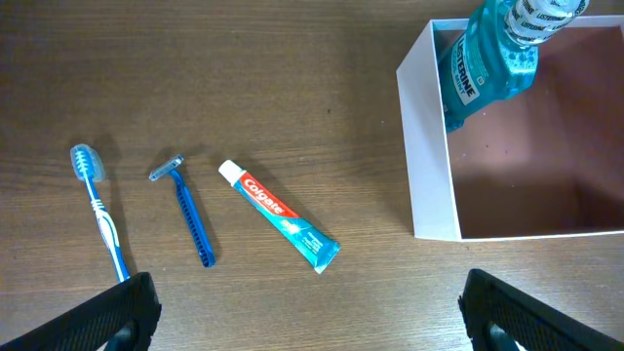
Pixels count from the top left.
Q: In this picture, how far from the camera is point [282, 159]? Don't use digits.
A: Thirty-four centimetres.
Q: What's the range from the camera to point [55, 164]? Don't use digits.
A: Thirty-two centimetres.
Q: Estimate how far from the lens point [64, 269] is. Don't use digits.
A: Thirty-one centimetres.
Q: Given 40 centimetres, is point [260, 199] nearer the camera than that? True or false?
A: True.
